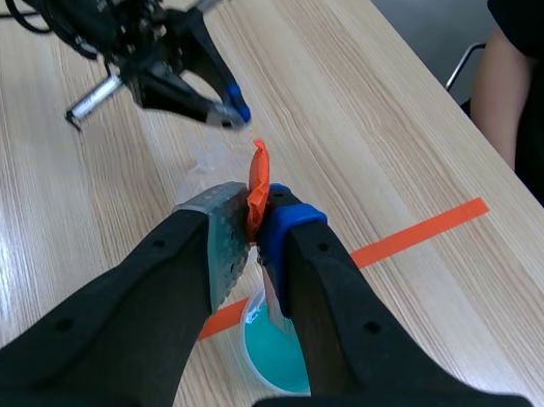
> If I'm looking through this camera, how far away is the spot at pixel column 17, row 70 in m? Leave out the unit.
0.544
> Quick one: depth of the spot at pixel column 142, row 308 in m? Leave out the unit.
0.077
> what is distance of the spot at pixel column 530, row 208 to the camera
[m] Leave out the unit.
0.472
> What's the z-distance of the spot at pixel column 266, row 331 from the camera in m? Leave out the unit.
0.386
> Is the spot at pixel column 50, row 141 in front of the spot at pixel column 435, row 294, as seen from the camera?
no
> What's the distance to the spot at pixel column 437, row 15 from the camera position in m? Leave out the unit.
0.837
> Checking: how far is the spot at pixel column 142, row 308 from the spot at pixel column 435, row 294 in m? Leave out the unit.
0.405
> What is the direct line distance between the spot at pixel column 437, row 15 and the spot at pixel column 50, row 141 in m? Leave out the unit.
0.784
